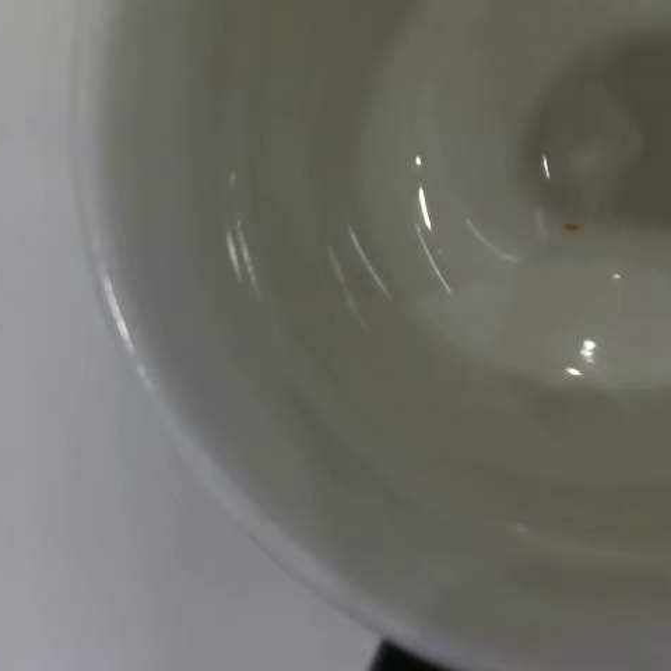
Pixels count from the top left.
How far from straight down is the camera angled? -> 24 degrees
